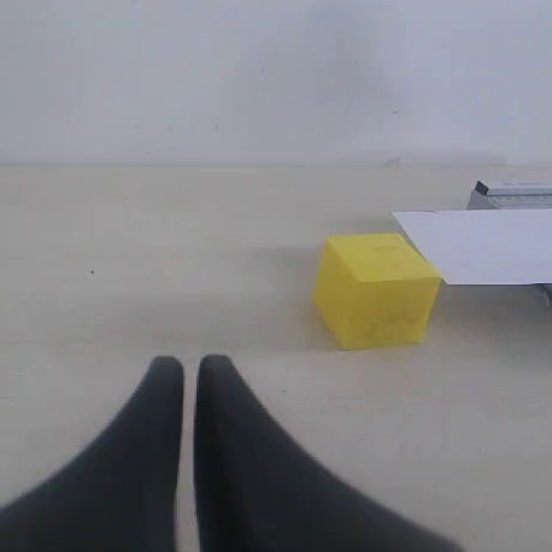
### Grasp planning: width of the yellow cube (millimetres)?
Maybe 89 millimeters.

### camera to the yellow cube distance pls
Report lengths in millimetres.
Roughly 389 millimeters.

